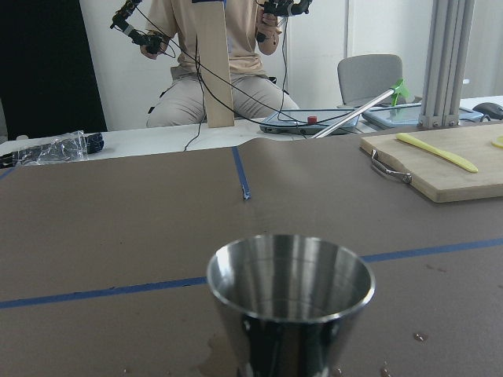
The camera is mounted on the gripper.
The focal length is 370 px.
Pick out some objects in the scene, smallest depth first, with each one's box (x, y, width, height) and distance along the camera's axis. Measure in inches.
- wooden cutting board: [361, 123, 142, 80], 17.4 in
- yellow plastic knife: [396, 133, 83, 40], 18.4 in
- clear plastic bag: [13, 131, 73, 36], 37.4 in
- gray office chair: [337, 54, 65, 53], 85.6 in

